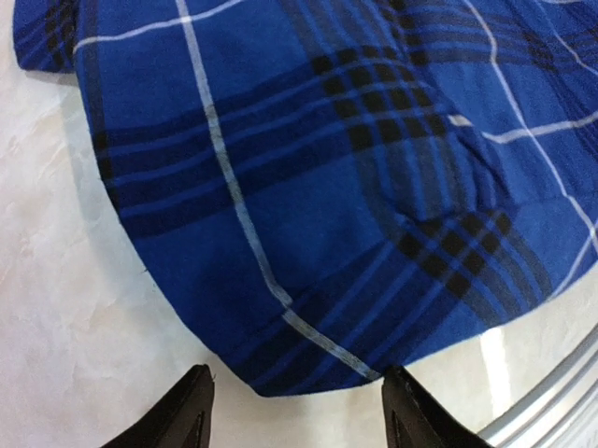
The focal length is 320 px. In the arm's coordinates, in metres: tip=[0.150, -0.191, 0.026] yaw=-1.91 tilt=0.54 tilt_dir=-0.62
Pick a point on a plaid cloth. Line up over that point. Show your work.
Plaid cloth: pixel (351, 184)
Going straight down, the gripper lands at: (297, 383)
Gap right in the image ~ 0.014 m
Gap up in the image ~ 0.062 m
Image right, in the arm's axes = (cos(yaw), sin(yaw)) = (cos(-1.91), sin(-1.91)) = (-0.333, -0.943)
Image up, in the arm's axes = (-sin(yaw), cos(yaw)) = (0.943, -0.333)
Move = gap right * image right + gap up * image up = 0.014 * (-0.333, -0.943) + 0.062 * (0.943, -0.333) = (0.054, -0.034) m
New position = tip + move = (0.150, -0.191) + (0.054, -0.034) = (0.204, -0.225) m
Distance to move = sqrt(0.054**2 + (-0.034)**2) = 0.064 m
Lined up before the move (within 0.02 m)? 0.064 >= 0.02, so no
